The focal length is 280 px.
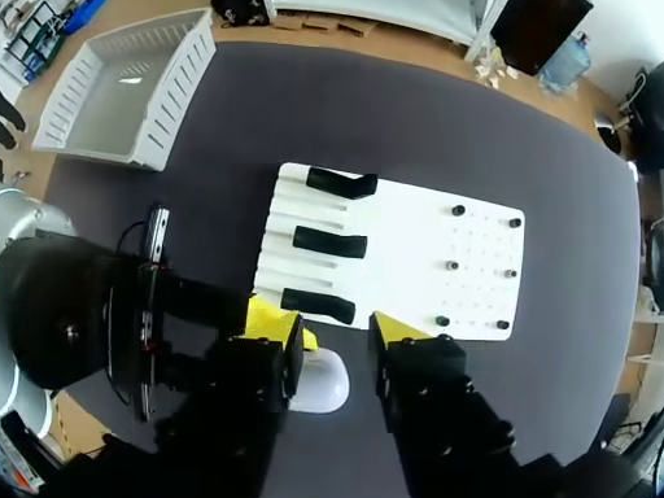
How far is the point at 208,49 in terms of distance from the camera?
0.953 feet

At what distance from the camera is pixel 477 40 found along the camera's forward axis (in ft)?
3.014

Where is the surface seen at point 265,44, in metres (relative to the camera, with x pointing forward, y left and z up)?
(0.309, 0.102, 0.292)

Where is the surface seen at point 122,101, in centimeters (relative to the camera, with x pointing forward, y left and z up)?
(30.9, 35.9, 23.1)

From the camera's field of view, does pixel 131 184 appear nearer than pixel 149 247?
No

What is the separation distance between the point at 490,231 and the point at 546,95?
62.67 inches

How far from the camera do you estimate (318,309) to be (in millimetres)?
250

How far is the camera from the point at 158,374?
11.6 cm

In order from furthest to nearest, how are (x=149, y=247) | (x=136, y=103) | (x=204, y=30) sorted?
(x=136, y=103), (x=204, y=30), (x=149, y=247)

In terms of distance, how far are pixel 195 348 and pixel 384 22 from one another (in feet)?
5.381

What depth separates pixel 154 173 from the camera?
29.5 cm

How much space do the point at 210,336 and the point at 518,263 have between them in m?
0.364

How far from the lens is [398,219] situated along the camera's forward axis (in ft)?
0.914

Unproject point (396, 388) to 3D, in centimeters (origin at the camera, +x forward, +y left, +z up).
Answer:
(7.3, -1.8, -4.2)

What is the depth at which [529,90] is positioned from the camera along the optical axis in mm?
1059

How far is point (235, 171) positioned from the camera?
29.2cm

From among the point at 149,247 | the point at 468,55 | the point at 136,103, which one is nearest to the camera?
the point at 149,247

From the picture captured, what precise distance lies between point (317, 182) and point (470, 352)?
0.253m

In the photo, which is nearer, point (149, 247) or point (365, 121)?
point (149, 247)

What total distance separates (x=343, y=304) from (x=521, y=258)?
0.738ft

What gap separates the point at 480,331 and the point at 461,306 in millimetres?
41

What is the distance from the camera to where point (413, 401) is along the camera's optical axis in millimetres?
67

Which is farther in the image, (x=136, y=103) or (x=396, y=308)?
(x=136, y=103)
